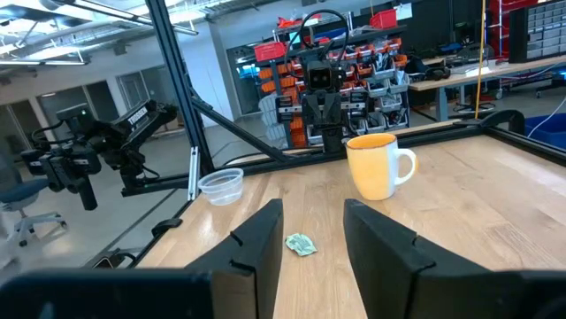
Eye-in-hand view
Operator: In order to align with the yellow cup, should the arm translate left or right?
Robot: right
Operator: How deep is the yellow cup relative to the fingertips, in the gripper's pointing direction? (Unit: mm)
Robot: 343
